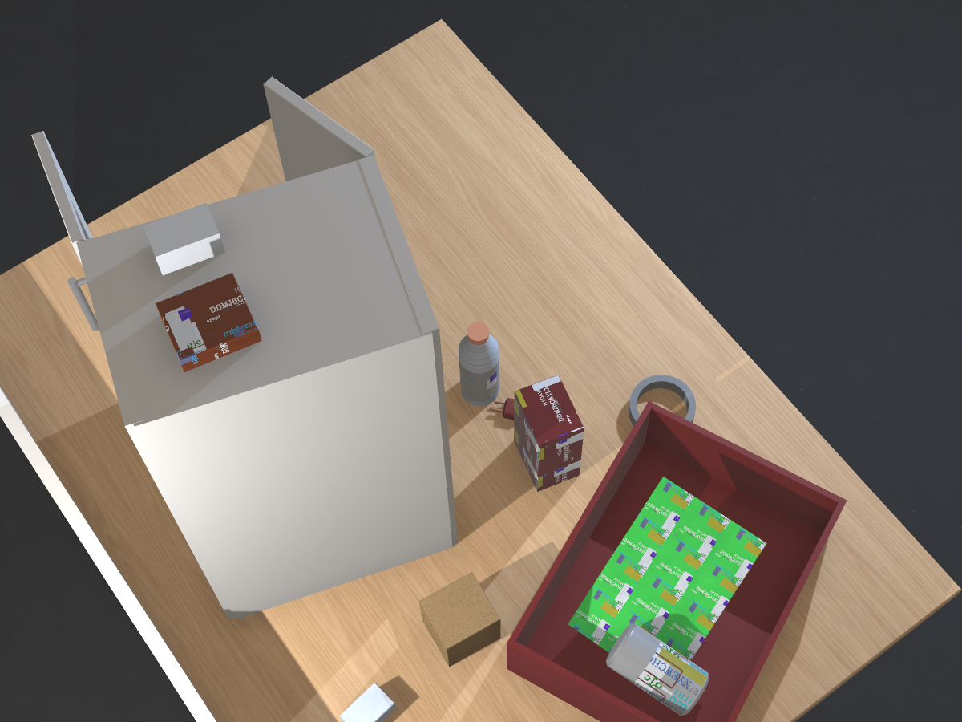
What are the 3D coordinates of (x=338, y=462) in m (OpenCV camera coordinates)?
(-0.166, 0.119, 1.789)

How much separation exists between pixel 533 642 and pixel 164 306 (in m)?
0.789

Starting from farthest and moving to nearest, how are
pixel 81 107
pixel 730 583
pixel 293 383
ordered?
pixel 81 107 → pixel 730 583 → pixel 293 383

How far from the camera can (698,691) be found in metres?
1.960

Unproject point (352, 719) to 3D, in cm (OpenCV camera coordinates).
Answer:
(-17.0, 47.5, 202.6)

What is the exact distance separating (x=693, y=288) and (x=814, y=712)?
931mm

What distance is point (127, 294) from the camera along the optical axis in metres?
1.618

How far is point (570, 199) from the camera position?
7.966 ft

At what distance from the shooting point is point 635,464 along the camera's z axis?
7.274 feet

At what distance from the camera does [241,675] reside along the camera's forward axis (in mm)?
2088

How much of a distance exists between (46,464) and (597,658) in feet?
2.613

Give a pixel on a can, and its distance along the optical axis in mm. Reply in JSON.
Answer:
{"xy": [657, 669], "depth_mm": 1963}

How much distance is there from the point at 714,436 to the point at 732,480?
107mm

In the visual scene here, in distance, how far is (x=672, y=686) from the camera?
6.435 ft

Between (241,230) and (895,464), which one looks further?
(895,464)

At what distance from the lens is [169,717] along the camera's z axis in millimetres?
2885

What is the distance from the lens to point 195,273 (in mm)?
1628

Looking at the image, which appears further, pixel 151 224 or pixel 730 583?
pixel 730 583
